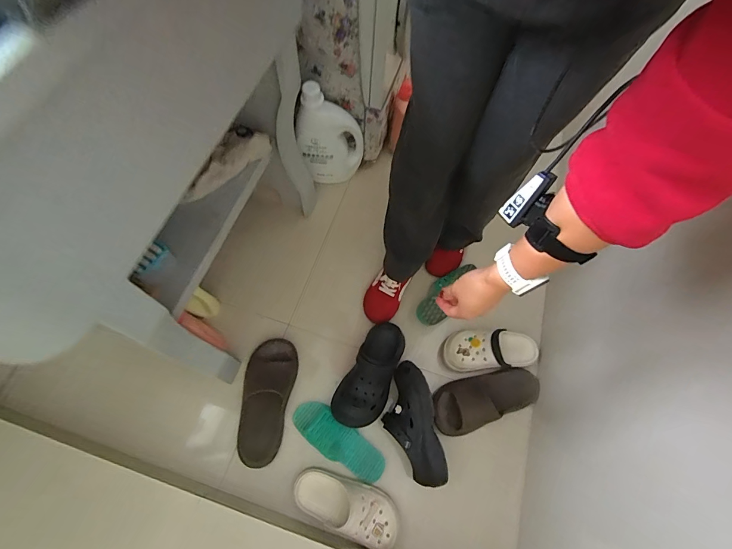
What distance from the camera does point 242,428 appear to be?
794 mm

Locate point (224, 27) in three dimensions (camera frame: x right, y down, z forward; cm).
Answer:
(-17.1, -29.6, 42.2)

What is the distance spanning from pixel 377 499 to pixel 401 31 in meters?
1.070

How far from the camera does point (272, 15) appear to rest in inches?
20.66

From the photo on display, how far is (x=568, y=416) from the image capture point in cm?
81.2

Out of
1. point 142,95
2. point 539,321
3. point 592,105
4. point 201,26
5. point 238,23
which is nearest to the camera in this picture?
point 142,95

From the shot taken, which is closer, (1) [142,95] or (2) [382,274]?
(1) [142,95]

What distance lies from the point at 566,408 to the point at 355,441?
494 millimetres

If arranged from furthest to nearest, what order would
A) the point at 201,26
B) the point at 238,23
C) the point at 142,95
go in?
the point at 238,23 → the point at 201,26 → the point at 142,95

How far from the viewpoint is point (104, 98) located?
29.6 centimetres

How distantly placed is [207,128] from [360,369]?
1.911 feet

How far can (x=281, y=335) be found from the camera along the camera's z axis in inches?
36.50

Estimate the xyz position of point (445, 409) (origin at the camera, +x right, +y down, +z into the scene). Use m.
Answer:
(0.192, 0.325, 0.850)

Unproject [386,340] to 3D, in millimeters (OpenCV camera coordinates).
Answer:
(51, 162, 864)

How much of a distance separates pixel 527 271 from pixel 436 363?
0.557 meters

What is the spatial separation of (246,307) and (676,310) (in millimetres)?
892

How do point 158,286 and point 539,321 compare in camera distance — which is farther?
point 539,321

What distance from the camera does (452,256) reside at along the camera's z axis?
100.8cm

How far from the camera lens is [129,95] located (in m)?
0.322

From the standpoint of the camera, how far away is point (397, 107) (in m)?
1.085

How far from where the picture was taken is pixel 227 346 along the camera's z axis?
872 mm

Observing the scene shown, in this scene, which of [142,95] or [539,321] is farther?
[539,321]

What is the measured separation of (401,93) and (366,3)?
341 millimetres
